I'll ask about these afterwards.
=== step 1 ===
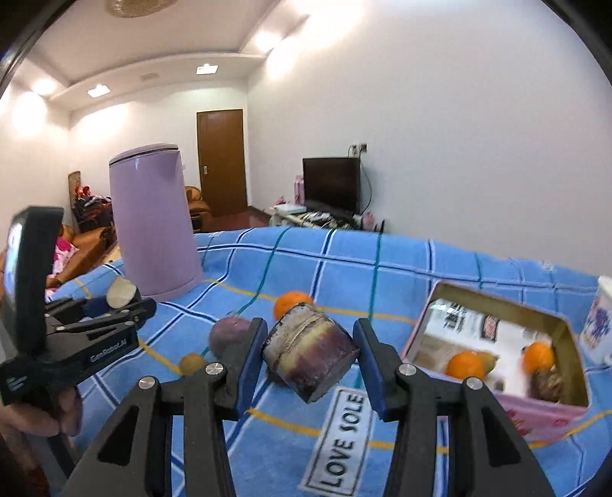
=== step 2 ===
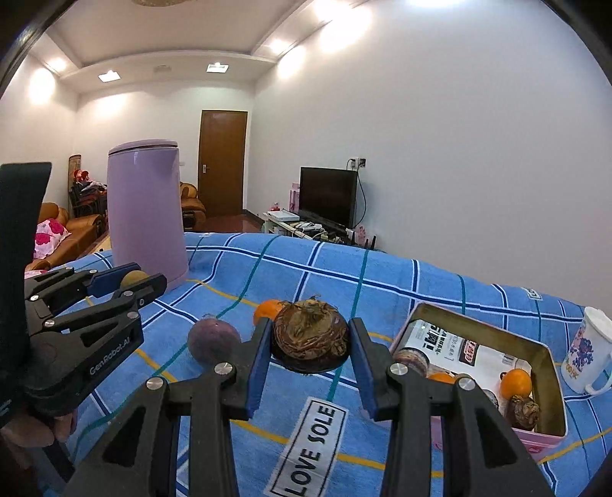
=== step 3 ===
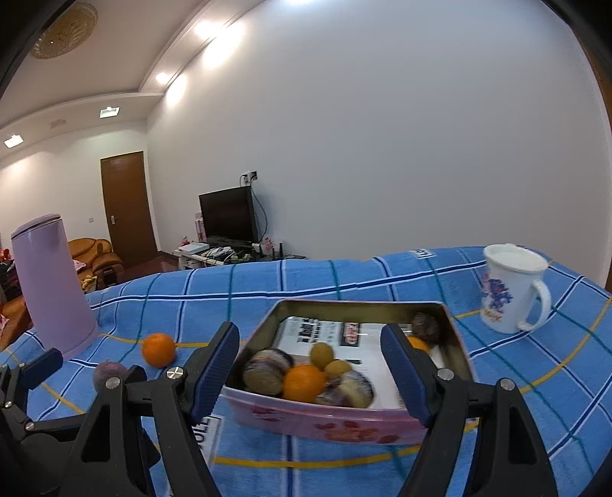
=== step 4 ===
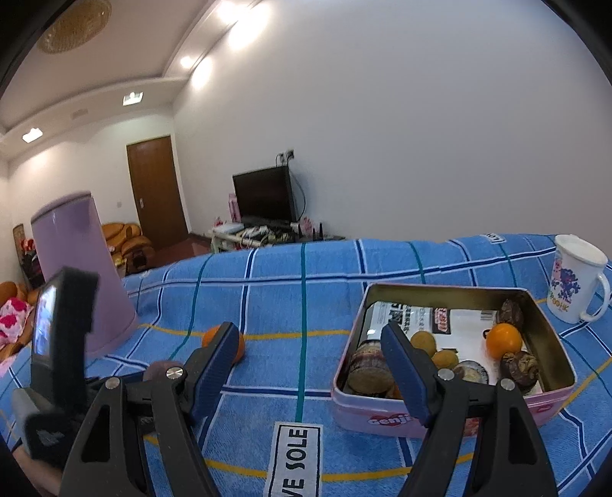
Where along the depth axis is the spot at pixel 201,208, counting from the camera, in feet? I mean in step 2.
9.9

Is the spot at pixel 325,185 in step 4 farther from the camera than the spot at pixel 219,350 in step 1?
Yes

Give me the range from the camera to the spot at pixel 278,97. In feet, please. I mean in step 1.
8.4

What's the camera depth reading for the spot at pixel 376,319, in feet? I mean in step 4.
0.8

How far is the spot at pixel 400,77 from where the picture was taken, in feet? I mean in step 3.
2.9

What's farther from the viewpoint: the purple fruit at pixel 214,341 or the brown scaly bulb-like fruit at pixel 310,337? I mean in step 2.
purple fruit

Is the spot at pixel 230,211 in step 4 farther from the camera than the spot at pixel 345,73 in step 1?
Yes

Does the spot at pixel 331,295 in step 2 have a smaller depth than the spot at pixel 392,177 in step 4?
Yes

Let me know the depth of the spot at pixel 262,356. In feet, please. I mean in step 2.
0.3

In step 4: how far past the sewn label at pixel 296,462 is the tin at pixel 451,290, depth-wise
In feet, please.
0.3

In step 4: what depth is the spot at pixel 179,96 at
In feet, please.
9.2

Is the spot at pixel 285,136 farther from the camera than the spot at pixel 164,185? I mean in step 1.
Yes

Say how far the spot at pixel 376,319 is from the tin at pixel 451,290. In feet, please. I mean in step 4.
0.3

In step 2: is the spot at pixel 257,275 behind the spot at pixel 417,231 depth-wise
No

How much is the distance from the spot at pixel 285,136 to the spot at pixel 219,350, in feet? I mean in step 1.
9.8

